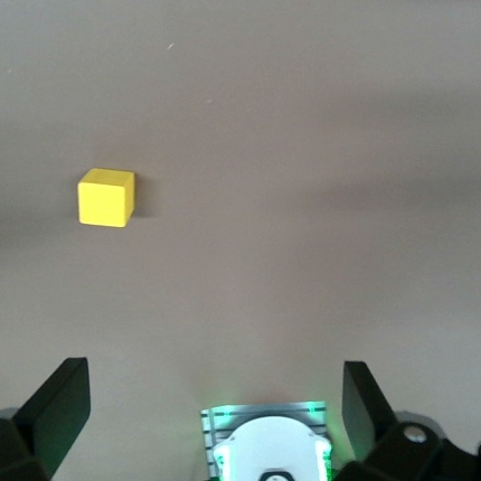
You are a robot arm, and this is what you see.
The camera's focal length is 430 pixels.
Q1. Along the tool's up/down axis, how far is the yellow block from the gripper's pointing line in centimeters?
A1. I'd say 4.2 cm up.

Q2. Does the yellow block sit on the left-hand side of the gripper in this picture? True or false?
A2. true

Q3. I'd like the distance from the camera to the yellow block. I need it in centimeters.
A3. The depth is 46.6 cm.

